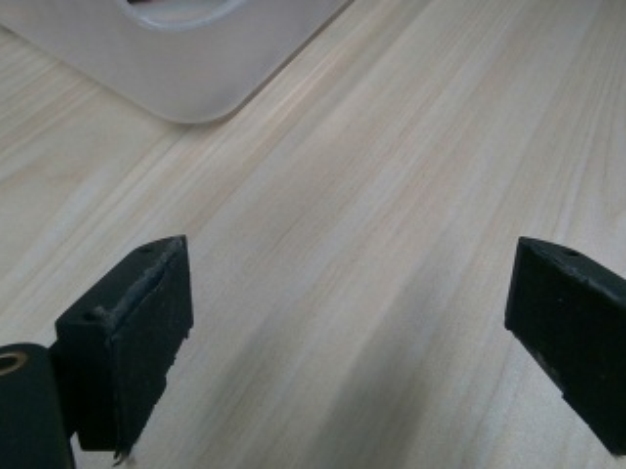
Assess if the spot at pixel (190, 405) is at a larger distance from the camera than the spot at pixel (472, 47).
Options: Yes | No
No
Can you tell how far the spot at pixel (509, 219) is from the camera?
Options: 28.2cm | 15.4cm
15.4cm
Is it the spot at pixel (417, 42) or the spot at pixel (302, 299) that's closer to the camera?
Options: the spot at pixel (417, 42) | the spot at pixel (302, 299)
the spot at pixel (302, 299)
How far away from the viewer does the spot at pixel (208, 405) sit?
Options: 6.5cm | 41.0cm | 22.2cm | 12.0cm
12.0cm
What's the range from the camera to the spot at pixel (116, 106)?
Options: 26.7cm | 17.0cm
17.0cm
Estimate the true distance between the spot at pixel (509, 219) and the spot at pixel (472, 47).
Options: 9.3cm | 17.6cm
9.3cm
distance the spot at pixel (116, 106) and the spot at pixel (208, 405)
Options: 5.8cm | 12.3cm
12.3cm
